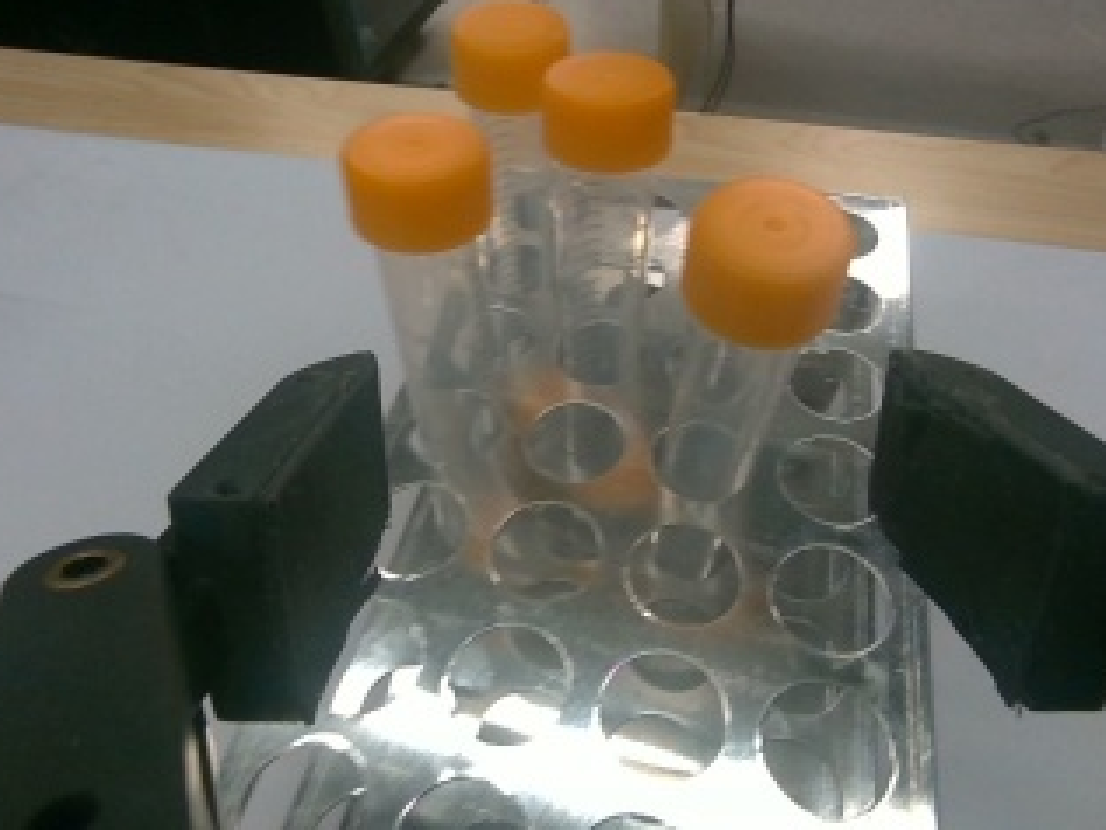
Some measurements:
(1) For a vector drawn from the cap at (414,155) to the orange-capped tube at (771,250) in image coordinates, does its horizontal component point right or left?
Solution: right
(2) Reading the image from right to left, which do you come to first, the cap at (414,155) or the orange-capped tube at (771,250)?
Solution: the orange-capped tube
